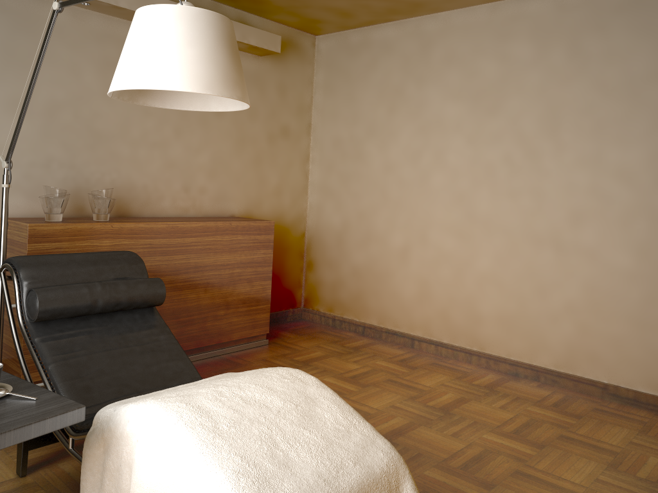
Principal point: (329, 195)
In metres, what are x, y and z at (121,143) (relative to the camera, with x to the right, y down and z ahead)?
(-1.34, -0.34, 3.66)

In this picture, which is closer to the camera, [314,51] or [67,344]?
[67,344]

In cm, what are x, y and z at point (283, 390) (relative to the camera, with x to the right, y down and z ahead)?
(-15, 62, 181)

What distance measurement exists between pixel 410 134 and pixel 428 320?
138 cm

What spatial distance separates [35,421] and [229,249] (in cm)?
236

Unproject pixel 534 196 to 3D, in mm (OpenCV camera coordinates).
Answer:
(1315, 8, 3635)

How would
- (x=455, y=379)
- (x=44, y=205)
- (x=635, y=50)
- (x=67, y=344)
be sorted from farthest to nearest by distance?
(x=455, y=379) > (x=635, y=50) > (x=44, y=205) > (x=67, y=344)

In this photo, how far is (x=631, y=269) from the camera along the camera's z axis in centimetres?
325

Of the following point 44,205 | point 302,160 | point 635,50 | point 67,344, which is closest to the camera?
point 67,344

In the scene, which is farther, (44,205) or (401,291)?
(401,291)

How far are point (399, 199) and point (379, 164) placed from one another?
13.3 inches

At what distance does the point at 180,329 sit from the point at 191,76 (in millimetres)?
2286

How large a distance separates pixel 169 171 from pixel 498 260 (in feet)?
7.61

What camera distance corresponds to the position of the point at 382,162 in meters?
4.44

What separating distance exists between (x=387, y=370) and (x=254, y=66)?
97.5 inches

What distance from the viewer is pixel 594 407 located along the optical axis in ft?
10.4

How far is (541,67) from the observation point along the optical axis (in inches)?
143

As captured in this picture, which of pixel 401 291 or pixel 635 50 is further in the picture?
pixel 401 291

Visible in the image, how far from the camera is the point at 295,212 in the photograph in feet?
15.9

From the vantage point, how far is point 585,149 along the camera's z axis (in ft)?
11.3

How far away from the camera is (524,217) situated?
3677mm

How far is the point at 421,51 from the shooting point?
423 centimetres

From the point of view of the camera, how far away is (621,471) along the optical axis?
8.01 ft
